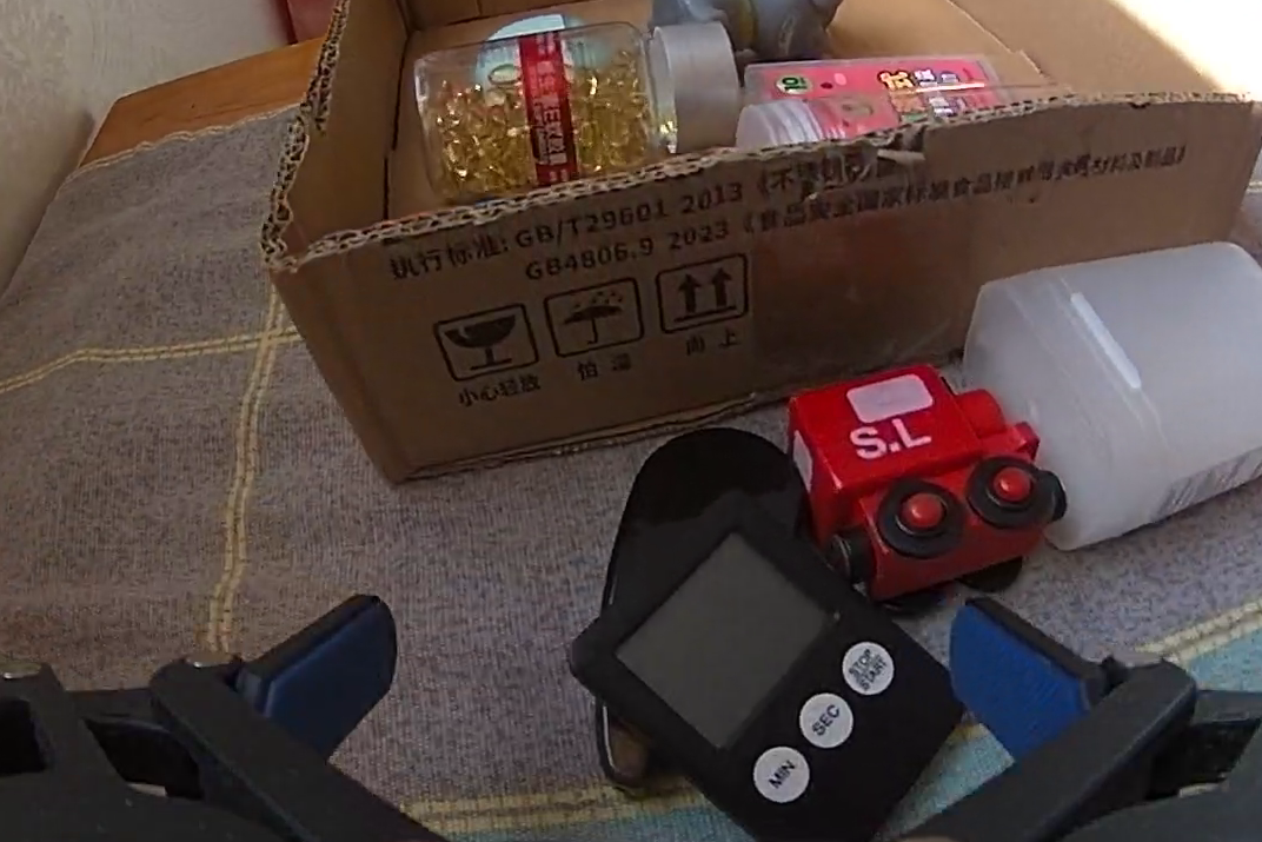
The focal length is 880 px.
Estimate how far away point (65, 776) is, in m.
0.060
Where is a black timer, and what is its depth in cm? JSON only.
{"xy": [764, 677], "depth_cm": 16.3}
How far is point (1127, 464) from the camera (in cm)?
16.6
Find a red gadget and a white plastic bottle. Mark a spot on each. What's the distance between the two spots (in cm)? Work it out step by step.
Red gadget: at (928, 491), depth ~ 17.7 cm
White plastic bottle: at (1169, 375), depth ~ 17.5 cm
Gap in the image plane ~ 6.4 cm
Depth gap = 17.7 - 17.5 = 0.2 cm
Straight-line distance = sqrt(gap in the image plane**2 + depth gap**2) = sqrt(6.4**2 + 0.2**2) = 6.4 cm
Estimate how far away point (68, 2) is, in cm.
35.9
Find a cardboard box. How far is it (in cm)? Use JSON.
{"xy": [679, 290], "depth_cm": 18.9}
